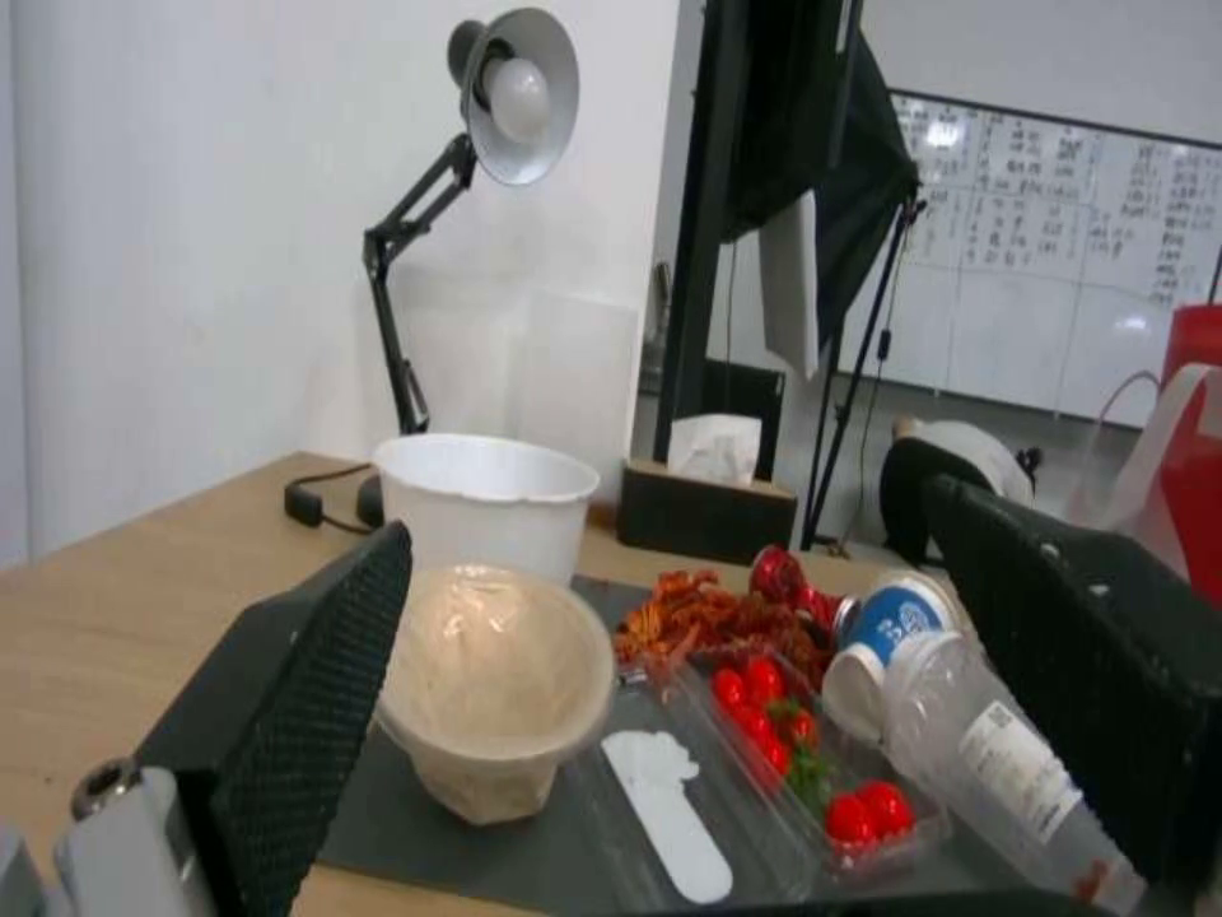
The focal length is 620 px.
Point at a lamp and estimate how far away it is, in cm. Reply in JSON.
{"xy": [511, 94], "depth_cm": 55.7}
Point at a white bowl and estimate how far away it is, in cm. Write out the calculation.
Pixel: (484, 502)
Endpoints: (382, 494), (586, 518)
Apparent size = √((586 - 382)² + (518 - 494)²) = 205 px
True size ≈ 18.4 cm
Depth = focal length × true size / apparent size = 620 × 18.4 / 205 = 55.6 cm
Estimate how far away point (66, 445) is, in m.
0.916
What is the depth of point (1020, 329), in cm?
255.0
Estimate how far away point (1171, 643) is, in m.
0.068
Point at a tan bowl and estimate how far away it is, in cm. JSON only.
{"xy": [497, 689], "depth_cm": 41.4}
